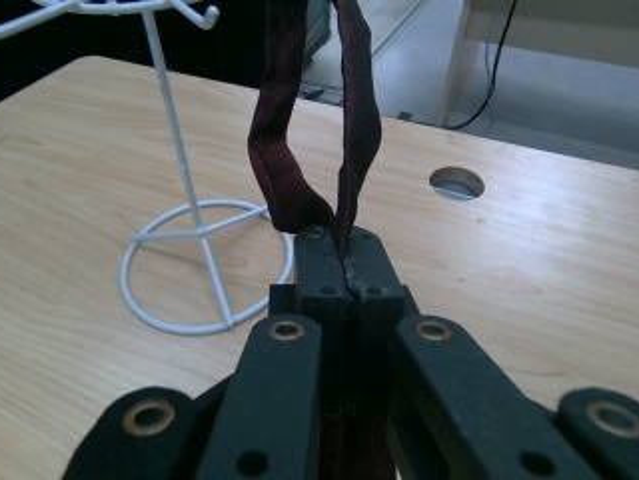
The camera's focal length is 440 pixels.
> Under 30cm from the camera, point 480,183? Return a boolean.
False
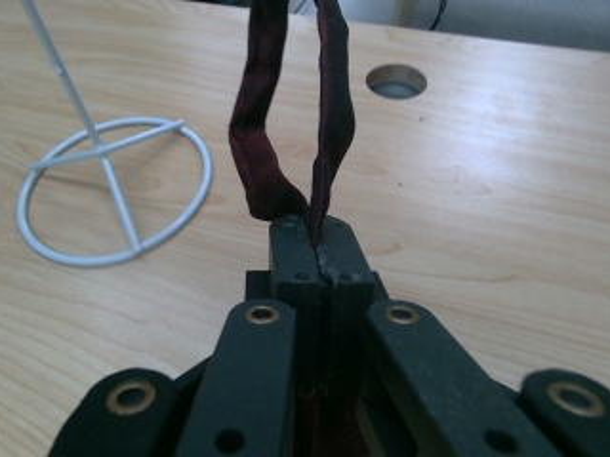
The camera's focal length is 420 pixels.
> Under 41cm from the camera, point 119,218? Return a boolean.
True
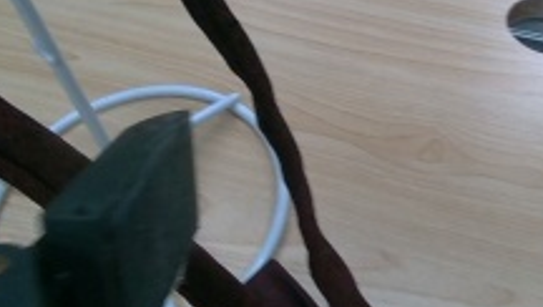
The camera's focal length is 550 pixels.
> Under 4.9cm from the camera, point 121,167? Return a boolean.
False
